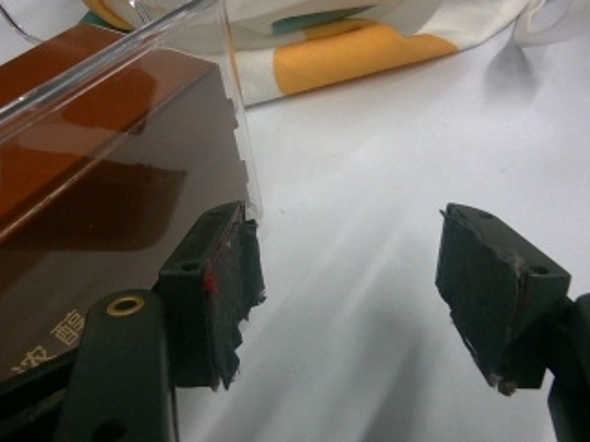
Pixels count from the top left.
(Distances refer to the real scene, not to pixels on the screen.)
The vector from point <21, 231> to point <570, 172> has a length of 172 mm.
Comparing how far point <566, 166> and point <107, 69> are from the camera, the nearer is point <107, 69>.
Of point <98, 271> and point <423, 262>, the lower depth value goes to point <98, 271>.
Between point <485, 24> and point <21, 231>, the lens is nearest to point <21, 231>.
